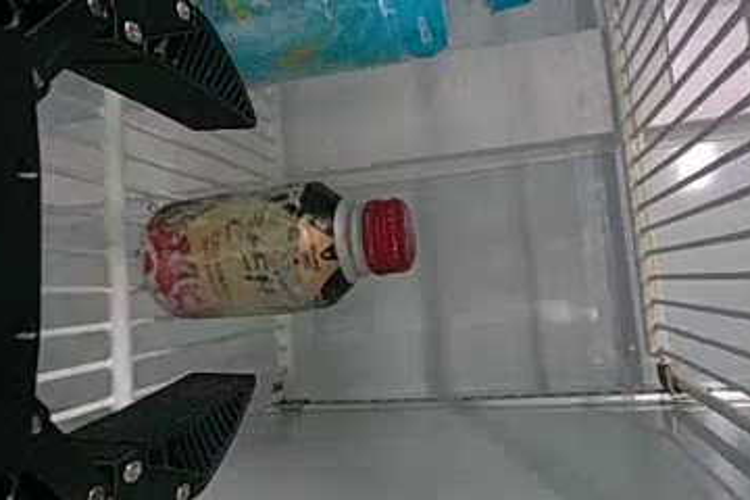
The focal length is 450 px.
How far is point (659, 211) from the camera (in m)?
0.318
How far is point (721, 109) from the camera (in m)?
0.319
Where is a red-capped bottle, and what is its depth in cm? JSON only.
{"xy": [257, 253], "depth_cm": 20.5}
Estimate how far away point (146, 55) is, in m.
0.118
